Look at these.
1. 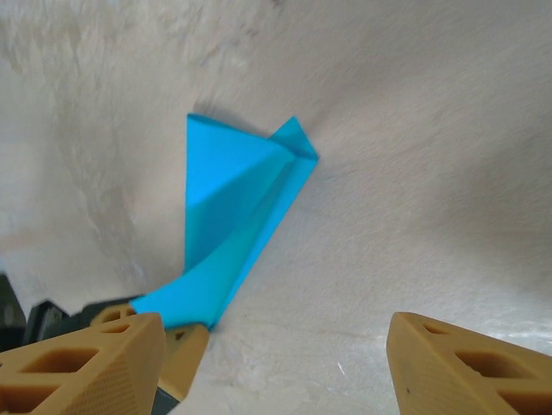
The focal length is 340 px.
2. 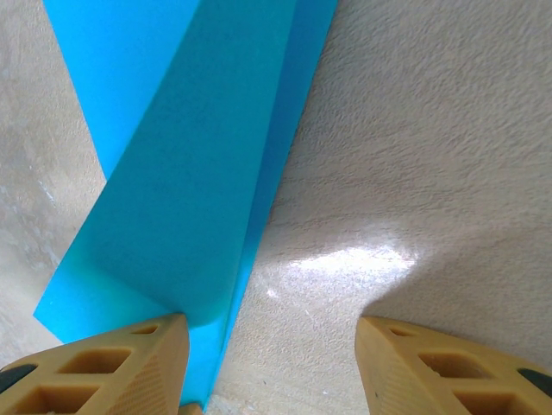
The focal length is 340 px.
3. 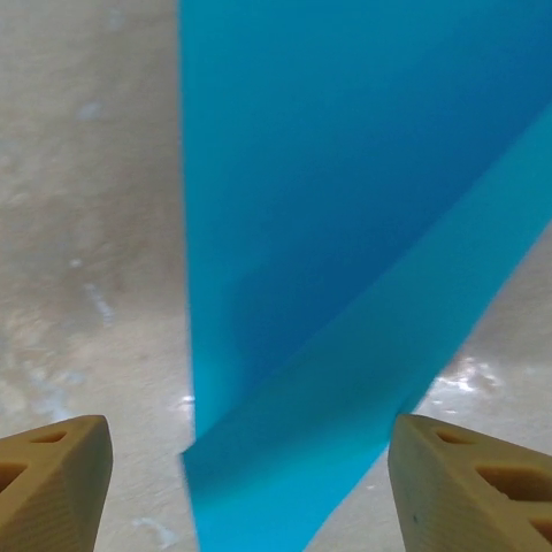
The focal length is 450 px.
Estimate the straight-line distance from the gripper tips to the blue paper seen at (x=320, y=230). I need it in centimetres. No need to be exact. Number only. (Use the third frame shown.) 5
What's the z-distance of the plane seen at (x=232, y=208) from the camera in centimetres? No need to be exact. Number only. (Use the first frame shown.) 17
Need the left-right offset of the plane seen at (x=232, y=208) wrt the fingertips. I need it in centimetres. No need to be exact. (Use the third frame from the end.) left by 2
